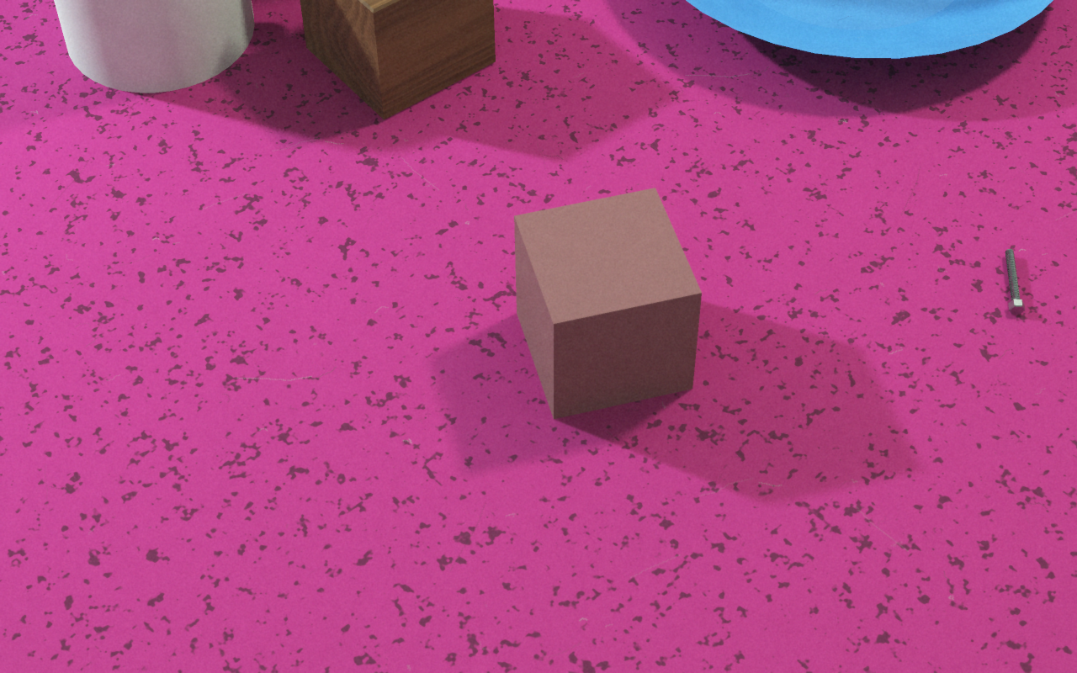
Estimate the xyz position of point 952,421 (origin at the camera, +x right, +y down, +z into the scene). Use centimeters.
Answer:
(13.3, 2.7, 56.6)

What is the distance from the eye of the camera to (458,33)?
0.655 meters

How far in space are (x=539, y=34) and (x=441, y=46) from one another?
5.3cm

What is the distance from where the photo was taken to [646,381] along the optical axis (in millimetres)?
566

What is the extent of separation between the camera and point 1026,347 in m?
0.586

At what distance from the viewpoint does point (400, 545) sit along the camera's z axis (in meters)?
0.537

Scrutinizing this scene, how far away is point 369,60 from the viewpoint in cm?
64.2

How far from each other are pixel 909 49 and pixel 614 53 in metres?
0.112

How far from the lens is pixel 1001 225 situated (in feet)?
2.042

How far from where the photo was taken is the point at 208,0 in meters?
0.651

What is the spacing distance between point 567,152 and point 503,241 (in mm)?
50

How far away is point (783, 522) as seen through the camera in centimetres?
54.2

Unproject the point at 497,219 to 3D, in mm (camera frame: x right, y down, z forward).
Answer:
(-14, -42, 626)

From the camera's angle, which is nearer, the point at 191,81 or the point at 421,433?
the point at 421,433

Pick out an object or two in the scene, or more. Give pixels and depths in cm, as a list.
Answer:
- cube (606,302): 53.8 cm

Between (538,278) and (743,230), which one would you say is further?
(743,230)

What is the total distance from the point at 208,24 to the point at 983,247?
0.294 metres
